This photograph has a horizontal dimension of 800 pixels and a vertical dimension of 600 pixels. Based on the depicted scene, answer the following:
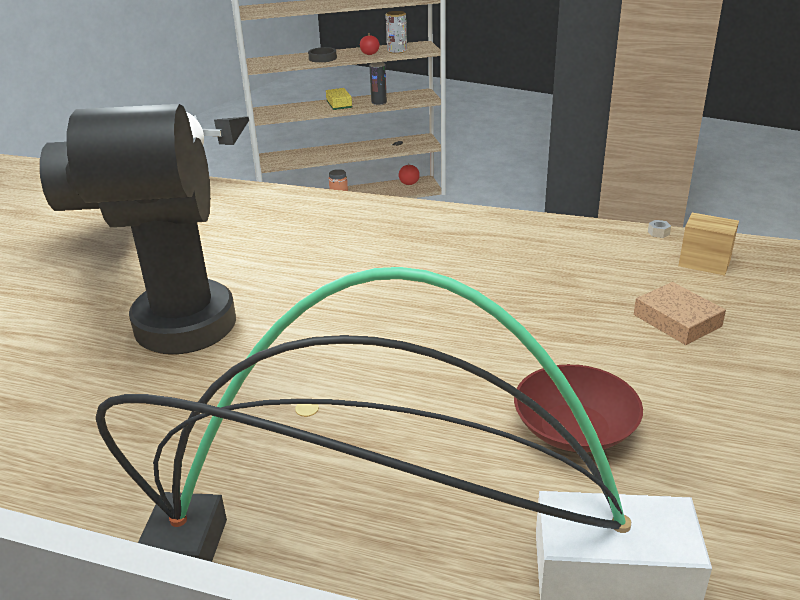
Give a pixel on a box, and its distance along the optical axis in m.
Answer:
(679, 312), 0.890 m

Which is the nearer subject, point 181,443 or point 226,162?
point 181,443

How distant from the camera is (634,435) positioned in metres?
0.760

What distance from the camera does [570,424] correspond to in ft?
2.525

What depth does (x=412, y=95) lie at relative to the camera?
2759mm

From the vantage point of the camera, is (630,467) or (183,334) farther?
(183,334)

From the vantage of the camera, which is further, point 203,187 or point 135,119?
point 203,187

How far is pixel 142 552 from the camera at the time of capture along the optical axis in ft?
1.561

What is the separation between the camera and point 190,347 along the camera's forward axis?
88.9 cm

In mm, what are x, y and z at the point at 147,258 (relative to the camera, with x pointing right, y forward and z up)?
(-271, 857, 45)

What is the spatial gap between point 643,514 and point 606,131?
2.037 meters

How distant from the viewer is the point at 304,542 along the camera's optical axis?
0.663 m

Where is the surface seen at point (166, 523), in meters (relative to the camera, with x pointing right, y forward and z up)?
(-0.188, 0.641, -0.180)

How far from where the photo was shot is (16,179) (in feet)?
4.368

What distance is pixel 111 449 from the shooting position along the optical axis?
594 millimetres

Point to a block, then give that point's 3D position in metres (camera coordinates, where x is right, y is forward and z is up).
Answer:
(708, 243), at (0.383, 0.989, 0.070)

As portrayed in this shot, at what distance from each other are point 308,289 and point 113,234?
0.341m

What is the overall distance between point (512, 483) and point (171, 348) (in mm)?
410

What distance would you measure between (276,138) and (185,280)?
2.632 metres
